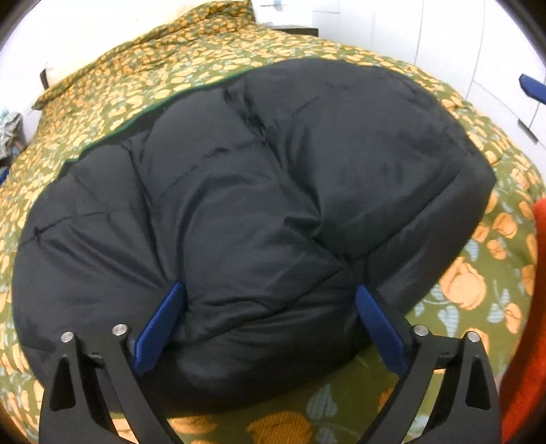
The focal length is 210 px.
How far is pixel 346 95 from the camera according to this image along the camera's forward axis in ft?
0.418

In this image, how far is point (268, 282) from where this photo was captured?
94 millimetres

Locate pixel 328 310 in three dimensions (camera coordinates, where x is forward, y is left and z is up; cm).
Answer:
(9.7, -2.8, -4.3)

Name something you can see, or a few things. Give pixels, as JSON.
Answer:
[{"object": "black puffer jacket", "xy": [256, 189]}]

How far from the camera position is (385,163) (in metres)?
0.107

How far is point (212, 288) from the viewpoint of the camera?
98mm

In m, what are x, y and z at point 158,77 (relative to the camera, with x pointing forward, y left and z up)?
(0.535, 0.385, 0.498)

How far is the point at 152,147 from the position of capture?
0.479 feet

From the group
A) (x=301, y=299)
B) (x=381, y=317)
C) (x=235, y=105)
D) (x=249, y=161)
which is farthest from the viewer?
(x=235, y=105)

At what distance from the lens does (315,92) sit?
13.4 cm

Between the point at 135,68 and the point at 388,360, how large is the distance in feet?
4.448

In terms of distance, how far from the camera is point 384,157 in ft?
0.354

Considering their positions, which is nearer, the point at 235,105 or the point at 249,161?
the point at 249,161

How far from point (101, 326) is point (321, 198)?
13.9 cm

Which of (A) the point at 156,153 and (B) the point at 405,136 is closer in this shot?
(B) the point at 405,136

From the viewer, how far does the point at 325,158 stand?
0.377 ft

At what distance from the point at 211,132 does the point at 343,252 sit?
11.7 centimetres

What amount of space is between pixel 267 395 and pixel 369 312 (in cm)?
7.2
